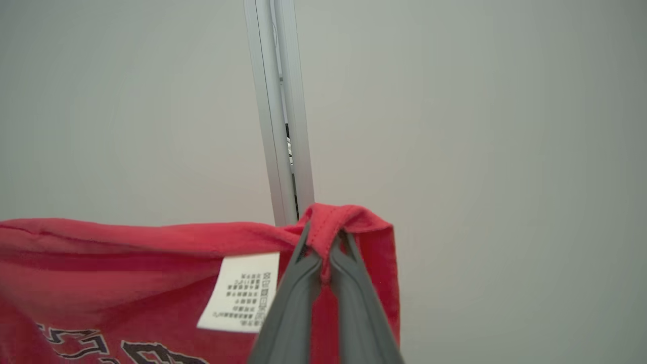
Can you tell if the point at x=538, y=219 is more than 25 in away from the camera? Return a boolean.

False

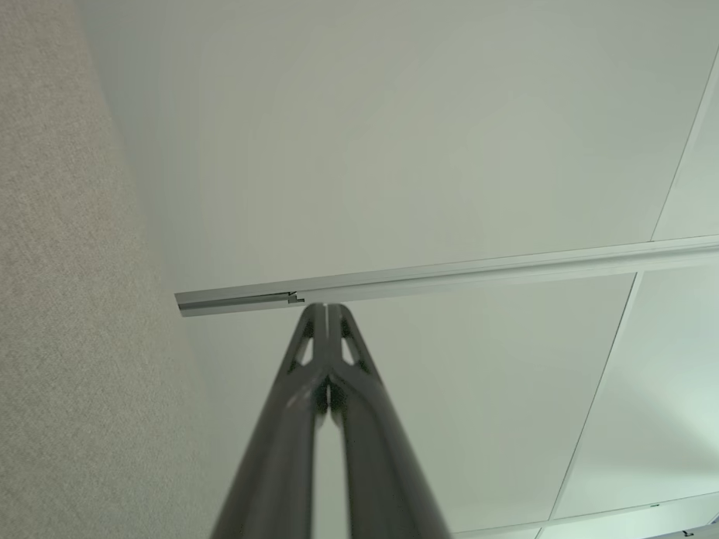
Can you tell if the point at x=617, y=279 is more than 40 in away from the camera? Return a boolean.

False

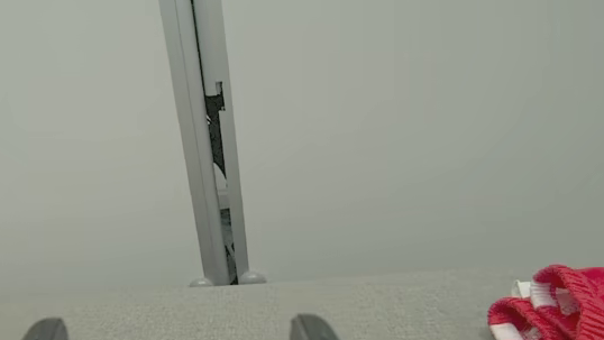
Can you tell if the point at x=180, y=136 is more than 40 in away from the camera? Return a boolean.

False

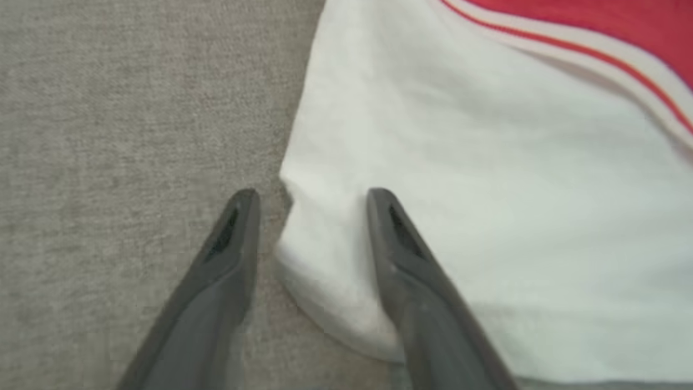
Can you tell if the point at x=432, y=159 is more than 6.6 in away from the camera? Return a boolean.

False

